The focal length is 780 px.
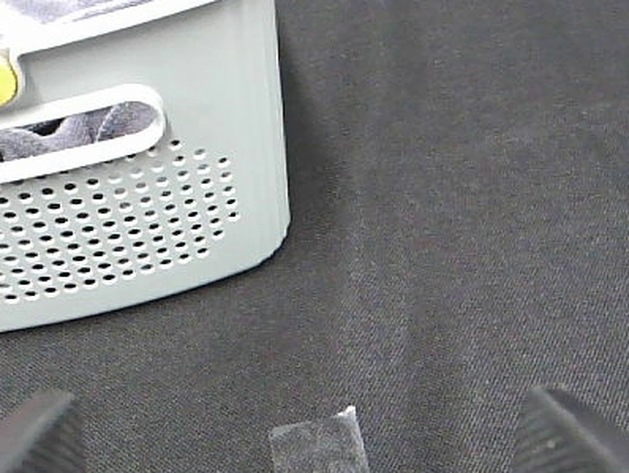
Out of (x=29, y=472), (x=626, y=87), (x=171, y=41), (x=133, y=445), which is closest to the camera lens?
(x=29, y=472)

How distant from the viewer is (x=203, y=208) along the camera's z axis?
394mm

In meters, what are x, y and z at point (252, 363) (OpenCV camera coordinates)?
(-0.033, 0.068, 0.415)

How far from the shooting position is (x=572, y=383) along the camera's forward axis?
39.7 centimetres

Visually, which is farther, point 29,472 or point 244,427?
point 244,427

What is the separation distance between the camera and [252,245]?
434 mm

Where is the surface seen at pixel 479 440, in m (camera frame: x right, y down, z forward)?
(0.080, 0.099, 0.381)

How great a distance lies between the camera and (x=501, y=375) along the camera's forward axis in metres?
0.402

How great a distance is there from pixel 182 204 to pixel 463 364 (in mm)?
167

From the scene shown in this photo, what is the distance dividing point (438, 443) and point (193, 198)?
0.170 metres

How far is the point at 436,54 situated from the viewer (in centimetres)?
57.7

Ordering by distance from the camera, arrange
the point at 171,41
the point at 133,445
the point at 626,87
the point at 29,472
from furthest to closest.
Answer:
the point at 626,87 → the point at 133,445 → the point at 171,41 → the point at 29,472

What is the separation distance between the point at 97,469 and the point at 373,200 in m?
0.224

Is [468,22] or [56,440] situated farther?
[468,22]

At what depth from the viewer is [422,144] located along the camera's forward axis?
51.6cm

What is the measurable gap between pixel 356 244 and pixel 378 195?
0.139 ft

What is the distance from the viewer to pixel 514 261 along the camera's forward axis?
0.449 metres

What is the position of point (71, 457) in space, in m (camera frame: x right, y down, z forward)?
(-0.035, 0.032, 0.113)

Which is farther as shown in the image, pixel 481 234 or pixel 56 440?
pixel 481 234

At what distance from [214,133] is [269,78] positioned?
0.120 feet

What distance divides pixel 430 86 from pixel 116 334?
0.914 feet

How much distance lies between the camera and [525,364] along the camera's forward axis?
406mm

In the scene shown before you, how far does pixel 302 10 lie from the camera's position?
2.046 feet
